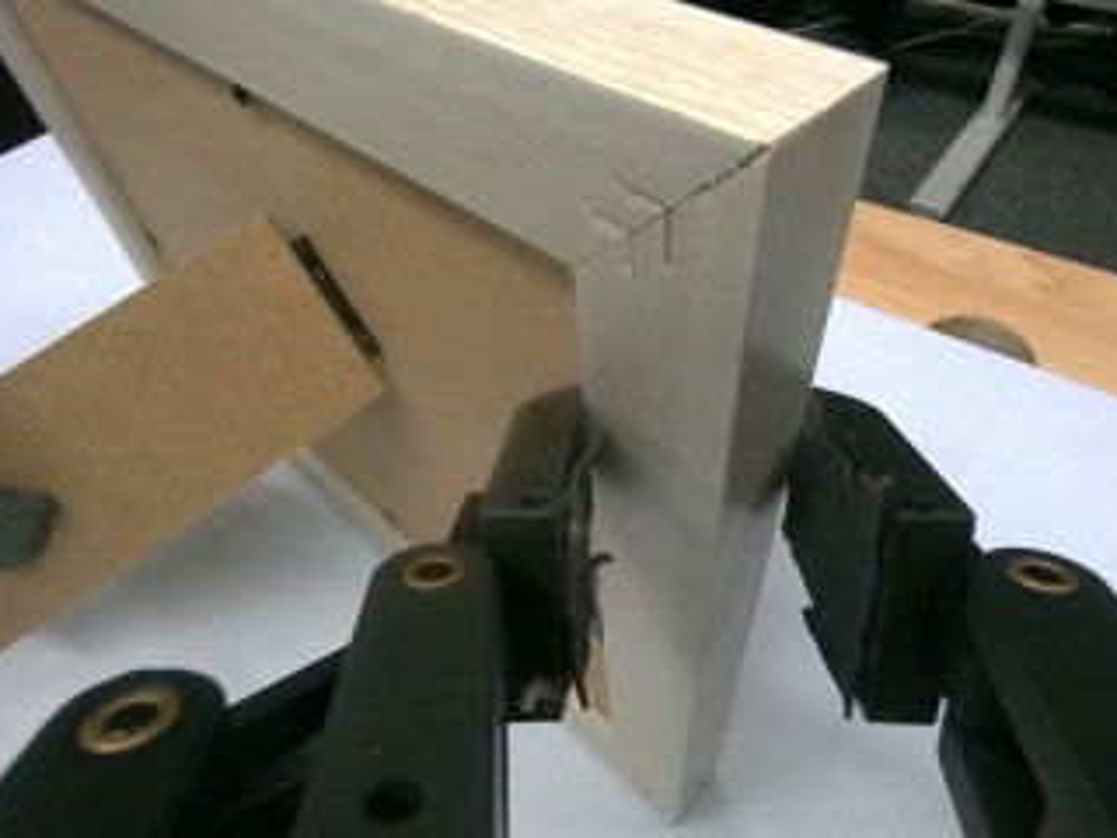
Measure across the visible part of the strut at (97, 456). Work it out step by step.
True size ≈ 5.6 cm
Edge pixels: (32, 357), (156, 547)
Apparent size = √((156 - 32)² + (547 - 357)²) = 227 px
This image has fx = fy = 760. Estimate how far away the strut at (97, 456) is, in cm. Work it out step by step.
Distance = focal length · true size / apparent size = 760 · 5.6 / 227 = 18.7 cm
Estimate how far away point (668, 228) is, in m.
0.071
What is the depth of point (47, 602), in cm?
20.7
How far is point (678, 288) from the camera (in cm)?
7.4
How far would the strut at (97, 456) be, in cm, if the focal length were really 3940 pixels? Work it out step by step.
Distance = focal length · true size / apparent size = 3940 · 5.6 / 227 = 97.2 cm
